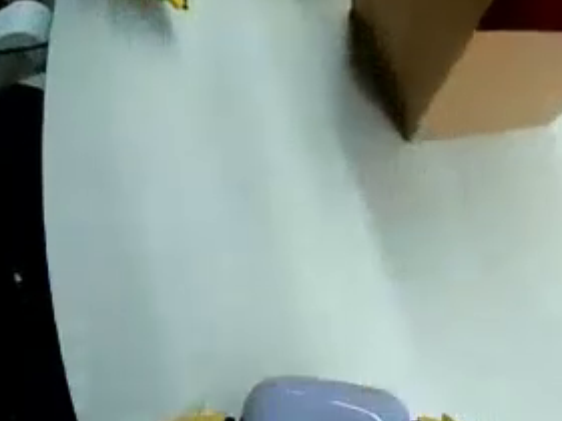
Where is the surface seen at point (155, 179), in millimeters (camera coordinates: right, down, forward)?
(-56, -14, 185)

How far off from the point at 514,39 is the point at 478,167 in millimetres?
79

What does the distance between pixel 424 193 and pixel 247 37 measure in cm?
12.2

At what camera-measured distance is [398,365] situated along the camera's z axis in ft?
0.52

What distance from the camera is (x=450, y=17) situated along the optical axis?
0.13 m

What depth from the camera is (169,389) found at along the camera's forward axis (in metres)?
0.15

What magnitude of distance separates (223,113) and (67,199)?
0.09m

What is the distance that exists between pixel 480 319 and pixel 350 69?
13.7 centimetres

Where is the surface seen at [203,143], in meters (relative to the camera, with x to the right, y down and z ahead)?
(-0.036, -0.031, 0.191)

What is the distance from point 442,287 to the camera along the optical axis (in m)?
0.17

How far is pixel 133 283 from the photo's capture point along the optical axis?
0.17 m

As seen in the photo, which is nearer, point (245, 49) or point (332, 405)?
point (332, 405)

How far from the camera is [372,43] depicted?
20.7 cm

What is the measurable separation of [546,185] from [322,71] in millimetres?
130

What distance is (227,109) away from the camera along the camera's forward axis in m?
0.20

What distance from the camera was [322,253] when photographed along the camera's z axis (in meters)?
0.17

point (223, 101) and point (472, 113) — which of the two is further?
point (223, 101)

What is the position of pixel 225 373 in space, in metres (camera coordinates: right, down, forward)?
(-0.023, 0.064, 0.157)

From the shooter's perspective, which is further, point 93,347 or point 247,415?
point 93,347

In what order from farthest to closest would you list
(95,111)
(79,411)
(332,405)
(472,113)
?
1. (95,111)
2. (472,113)
3. (79,411)
4. (332,405)

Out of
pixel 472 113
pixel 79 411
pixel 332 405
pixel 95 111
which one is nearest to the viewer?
pixel 332 405

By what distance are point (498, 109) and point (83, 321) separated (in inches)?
8.17

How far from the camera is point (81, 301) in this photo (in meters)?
0.17
